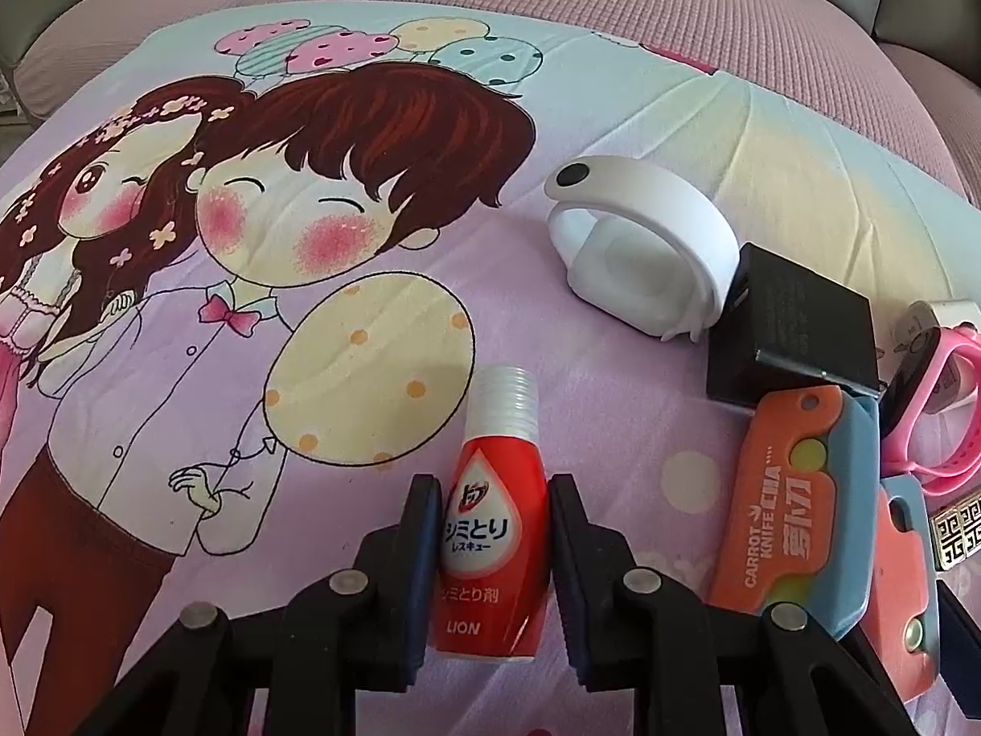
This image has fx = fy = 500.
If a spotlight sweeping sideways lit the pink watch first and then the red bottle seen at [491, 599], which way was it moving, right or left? left
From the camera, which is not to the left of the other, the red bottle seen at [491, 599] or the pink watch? the pink watch
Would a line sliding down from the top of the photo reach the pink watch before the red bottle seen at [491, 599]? yes
